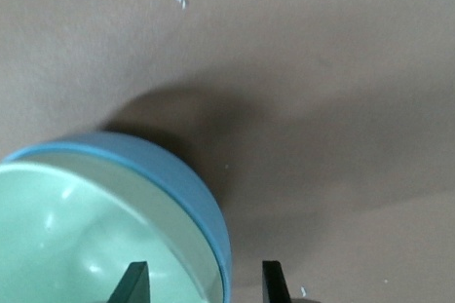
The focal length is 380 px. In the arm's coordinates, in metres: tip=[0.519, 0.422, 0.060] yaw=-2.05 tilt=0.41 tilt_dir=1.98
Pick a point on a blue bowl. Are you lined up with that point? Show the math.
Blue bowl: pixel (177, 176)
Where the gripper would land: (237, 204)
Offset right in the picture ≈ -0.017 m
Offset up in the picture ≈ 0.039 m
Picture right, in the arm's axes = (cos(yaw), sin(yaw)) = (cos(-2.05), sin(-2.05)) = (-0.461, -0.887)
Picture up, in the arm's axes = (-sin(yaw), cos(yaw)) = (0.887, -0.461)
Move = offset right × picture right + offset up × picture up = -0.017 × (-0.461, -0.887) + 0.039 × (0.887, -0.461) = (0.042, -0.003) m
Goal = tip + move = (0.519, 0.422) + (0.042, -0.003) = (0.561, 0.419) m
Distance to move = √(0.042² + (-0.003)²) = 0.042 m
Lined up (within 0.02 m)? 0.042 ≥ 0.02, so no
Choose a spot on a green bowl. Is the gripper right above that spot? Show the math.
Green bowl: pixel (51, 239)
Where the gripper would land: (237, 204)
Offset right in the picture ≈ -0.100 m
Offset up in the picture ≈ -0.017 m
Picture right, in the arm's axes = (cos(yaw), sin(yaw)) = (cos(-2.05), sin(-2.05)) = (-0.461, -0.887)
Picture up, in the arm's axes = (-sin(yaw), cos(yaw)) = (0.887, -0.461)
Move = offset right × picture right + offset up × picture up = -0.100 × (-0.461, -0.887) + (-0.017) × (0.887, -0.461) = (0.031, 0.097) m
Goal = tip + move = (0.519, 0.422) + (0.031, 0.097) = (0.550, 0.519) m
Distance to move = √(0.031² + 0.097²) = 0.102 m
Lined up (within 0.02 m)? 0.102 ≥ 0.02, so no
